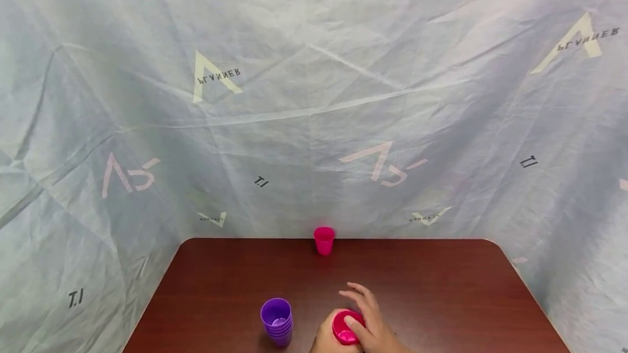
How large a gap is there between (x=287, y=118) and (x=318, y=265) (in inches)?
20.03

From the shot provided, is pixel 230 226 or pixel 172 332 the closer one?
pixel 172 332

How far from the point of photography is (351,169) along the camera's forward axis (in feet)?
2.002

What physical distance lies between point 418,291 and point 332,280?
225mm

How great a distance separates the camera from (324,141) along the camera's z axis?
1.816 ft

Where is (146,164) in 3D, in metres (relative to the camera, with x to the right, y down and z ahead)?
(-0.410, -0.033, 0.647)

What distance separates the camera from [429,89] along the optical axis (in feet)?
1.618

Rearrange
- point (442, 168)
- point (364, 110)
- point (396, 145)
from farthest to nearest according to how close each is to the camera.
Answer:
point (442, 168) > point (396, 145) > point (364, 110)

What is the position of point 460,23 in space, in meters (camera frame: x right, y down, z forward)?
(0.225, -0.261, 0.431)

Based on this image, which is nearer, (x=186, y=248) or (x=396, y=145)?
(x=396, y=145)

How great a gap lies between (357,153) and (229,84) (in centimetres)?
29.2

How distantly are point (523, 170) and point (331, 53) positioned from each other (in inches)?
22.29

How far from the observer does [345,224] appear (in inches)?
30.74

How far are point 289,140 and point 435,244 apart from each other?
2.088ft

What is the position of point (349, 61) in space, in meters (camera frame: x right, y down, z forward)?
(0.057, -0.206, 0.443)

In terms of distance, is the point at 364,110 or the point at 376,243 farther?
the point at 376,243

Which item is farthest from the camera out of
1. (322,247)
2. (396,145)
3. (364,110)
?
(322,247)

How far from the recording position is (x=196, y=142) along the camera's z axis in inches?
22.77

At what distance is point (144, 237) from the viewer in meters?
0.675

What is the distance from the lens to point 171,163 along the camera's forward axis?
657 millimetres

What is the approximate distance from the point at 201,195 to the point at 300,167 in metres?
0.320

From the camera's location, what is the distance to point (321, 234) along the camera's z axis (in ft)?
2.620

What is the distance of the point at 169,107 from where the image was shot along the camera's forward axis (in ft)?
1.729
